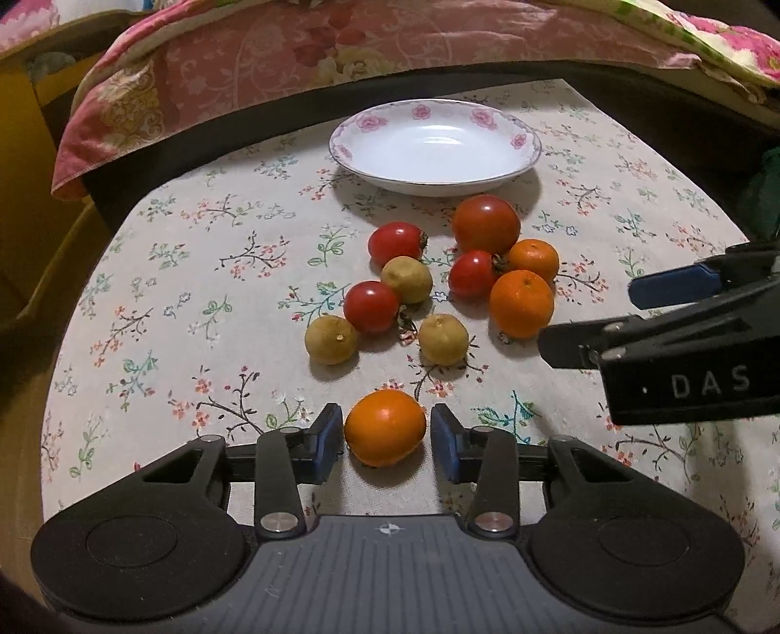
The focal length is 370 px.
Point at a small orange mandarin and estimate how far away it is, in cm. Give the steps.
Position in the image: (385, 425)
Opposite edges: (349, 447), (421, 407)
Span in pixels = √((421 - 349)² + (447 - 407)²) = 82 px
Physical span ≈ 3.4 cm
Distance from the camera = focal length · physical span / span in pixels = 370 · 3.4 / 82 = 15.3 cm
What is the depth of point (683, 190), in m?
0.272
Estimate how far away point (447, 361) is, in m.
0.177
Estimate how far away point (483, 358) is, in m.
0.187
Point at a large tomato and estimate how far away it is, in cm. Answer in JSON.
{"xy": [486, 225], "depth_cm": 20.5}
